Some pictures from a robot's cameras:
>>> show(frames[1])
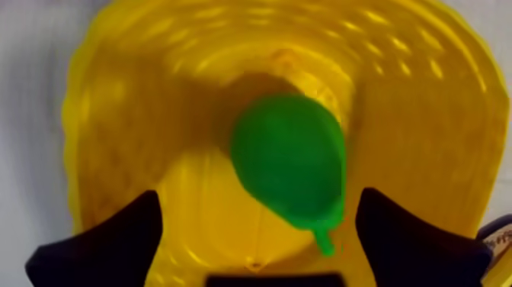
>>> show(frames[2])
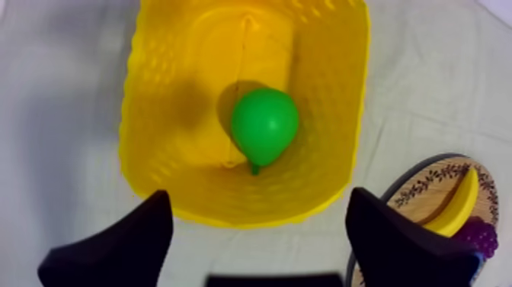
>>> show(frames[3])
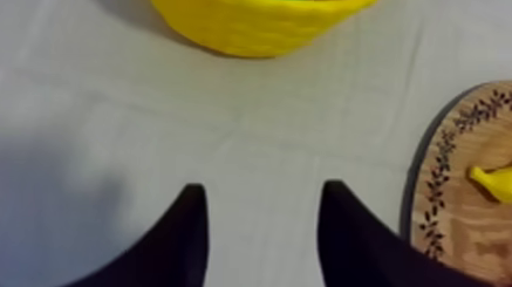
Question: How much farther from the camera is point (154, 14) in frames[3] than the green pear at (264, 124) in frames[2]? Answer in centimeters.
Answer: 11.9 cm

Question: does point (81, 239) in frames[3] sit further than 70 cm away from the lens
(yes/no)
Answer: no

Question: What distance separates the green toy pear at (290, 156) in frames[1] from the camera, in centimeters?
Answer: 16.9 cm

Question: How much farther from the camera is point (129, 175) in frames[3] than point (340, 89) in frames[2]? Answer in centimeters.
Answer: 9.0 cm

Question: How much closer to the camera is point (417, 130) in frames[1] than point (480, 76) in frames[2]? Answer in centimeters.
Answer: 21.0 cm

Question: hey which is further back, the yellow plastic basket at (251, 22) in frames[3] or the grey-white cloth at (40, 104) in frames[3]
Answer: the grey-white cloth

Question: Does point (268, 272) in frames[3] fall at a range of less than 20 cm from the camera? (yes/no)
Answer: no

